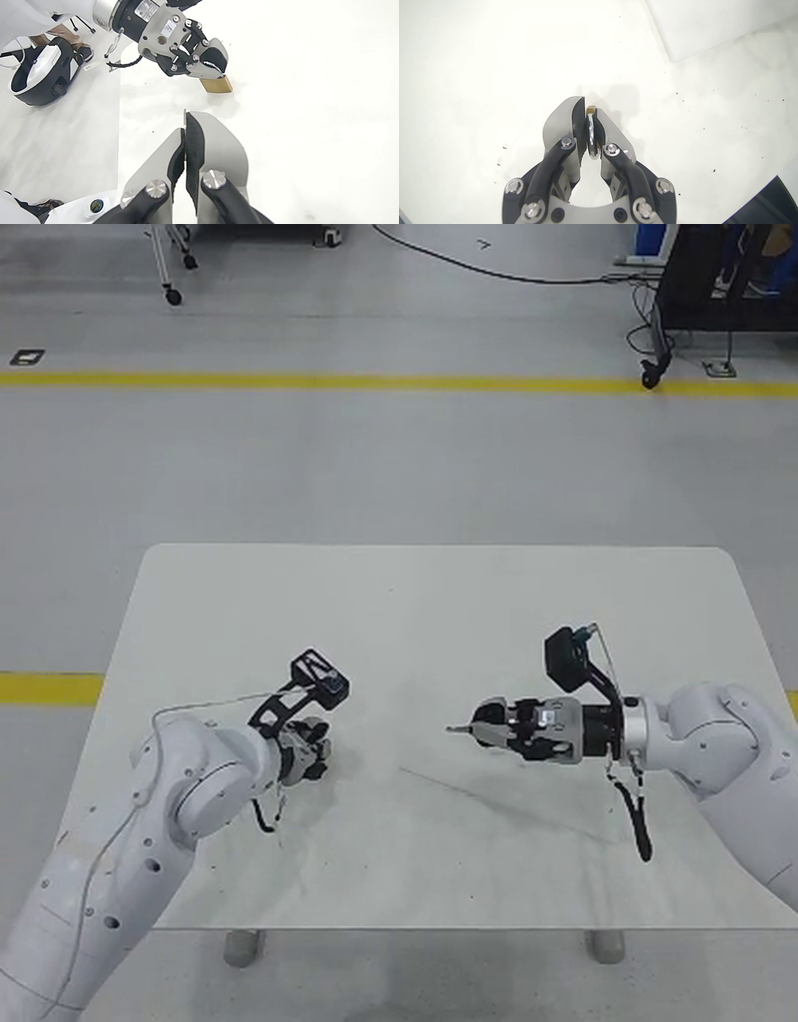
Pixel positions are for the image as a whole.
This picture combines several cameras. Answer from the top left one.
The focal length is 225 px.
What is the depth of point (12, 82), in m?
1.93
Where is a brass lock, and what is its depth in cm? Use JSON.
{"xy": [218, 85], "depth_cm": 34.2}
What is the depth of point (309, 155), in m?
0.24
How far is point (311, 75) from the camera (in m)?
0.29
